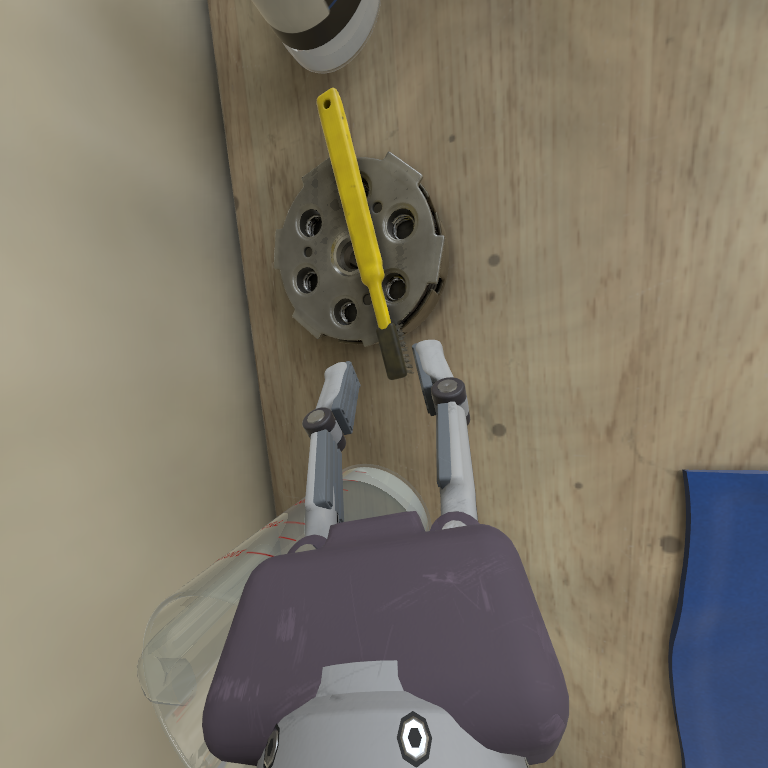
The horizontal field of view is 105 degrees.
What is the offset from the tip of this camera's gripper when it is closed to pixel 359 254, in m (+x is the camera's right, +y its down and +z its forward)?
(-0.014, -0.073, 0.034)

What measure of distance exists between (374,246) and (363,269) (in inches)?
0.53

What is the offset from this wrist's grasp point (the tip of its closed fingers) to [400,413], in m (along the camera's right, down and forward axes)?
(0.012, 0.023, 0.100)

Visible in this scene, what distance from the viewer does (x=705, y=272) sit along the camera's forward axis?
158 millimetres

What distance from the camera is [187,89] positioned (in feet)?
0.715

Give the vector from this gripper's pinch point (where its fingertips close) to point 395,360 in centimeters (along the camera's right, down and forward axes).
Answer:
(0.6, -1.3, 3.5)

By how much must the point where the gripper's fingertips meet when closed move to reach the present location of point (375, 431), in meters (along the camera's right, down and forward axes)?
(-0.008, 0.039, 0.110)

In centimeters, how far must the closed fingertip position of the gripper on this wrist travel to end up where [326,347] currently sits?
12.7

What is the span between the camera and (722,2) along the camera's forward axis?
0.464ft

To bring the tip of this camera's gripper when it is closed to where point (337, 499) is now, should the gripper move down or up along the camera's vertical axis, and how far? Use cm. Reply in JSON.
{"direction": "down", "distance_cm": 3.5}

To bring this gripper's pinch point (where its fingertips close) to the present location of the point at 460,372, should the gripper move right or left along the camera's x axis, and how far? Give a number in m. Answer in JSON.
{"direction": "right", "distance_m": 0.054}

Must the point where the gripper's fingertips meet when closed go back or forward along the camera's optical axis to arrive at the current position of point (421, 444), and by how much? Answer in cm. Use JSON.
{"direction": "forward", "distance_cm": 9.8}

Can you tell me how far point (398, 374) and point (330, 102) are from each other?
15.4 centimetres

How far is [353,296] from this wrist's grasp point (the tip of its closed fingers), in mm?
81

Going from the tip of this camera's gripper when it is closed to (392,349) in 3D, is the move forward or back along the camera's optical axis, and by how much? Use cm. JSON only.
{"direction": "forward", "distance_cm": 3.5}

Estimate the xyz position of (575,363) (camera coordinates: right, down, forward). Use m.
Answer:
(0.121, -0.013, 0.185)

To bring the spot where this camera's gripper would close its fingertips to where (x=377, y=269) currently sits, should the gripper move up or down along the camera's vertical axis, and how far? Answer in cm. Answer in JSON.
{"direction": "up", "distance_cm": 6.3}

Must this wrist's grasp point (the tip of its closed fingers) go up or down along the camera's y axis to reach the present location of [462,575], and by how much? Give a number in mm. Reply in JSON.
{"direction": "down", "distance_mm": 31}

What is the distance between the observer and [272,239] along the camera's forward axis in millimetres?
244
